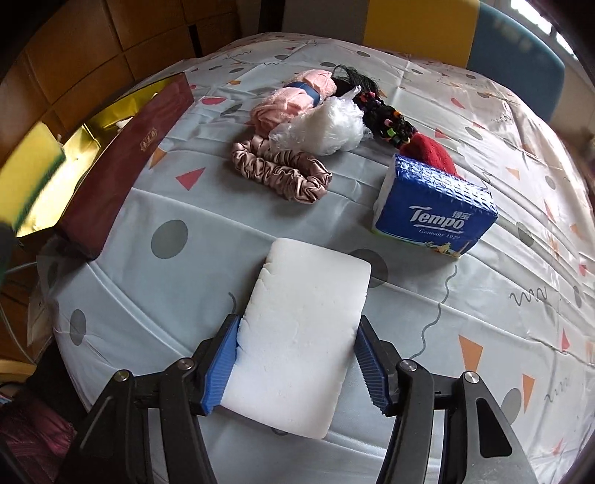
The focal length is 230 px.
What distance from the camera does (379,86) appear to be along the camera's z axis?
0.257 meters

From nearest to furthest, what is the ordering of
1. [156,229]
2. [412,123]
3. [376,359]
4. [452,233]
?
[376,359], [452,233], [156,229], [412,123]

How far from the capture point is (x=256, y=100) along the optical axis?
23.0 centimetres

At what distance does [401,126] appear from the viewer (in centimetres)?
16.8

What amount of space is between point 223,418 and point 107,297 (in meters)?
0.121

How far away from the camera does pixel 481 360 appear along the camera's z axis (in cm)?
10.5

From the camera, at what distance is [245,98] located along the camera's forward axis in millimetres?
242

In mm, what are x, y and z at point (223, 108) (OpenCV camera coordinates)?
(-92, -192, 234)

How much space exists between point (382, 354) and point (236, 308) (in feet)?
0.274

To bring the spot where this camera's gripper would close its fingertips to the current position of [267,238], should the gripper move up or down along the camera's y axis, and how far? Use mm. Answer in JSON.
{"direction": "up", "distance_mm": 50}

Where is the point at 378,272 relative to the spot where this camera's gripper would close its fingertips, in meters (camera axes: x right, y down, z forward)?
(0.050, -0.029, 0.007)

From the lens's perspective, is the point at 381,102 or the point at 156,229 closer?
the point at 156,229

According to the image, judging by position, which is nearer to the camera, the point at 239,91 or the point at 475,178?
the point at 475,178

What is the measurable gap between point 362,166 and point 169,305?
0.589ft

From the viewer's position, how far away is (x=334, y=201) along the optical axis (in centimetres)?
15.9

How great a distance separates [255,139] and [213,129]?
0.081 metres

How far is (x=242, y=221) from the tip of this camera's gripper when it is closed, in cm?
7.7

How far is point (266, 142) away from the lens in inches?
6.51

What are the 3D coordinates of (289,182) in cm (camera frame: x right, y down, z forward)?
(-0.4, -5.2, 15.0)

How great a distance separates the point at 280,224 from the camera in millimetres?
151

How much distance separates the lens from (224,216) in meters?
0.154

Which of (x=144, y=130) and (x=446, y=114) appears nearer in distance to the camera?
(x=144, y=130)

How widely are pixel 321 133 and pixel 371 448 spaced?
0.652 feet

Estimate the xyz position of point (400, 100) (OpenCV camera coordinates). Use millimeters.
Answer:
(146, -223, 237)

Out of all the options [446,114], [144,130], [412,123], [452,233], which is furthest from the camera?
[446,114]

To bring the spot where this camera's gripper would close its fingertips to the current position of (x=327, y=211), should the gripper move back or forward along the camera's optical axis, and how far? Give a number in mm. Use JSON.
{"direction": "forward", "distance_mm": 26}

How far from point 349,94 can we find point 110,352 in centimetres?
26.2
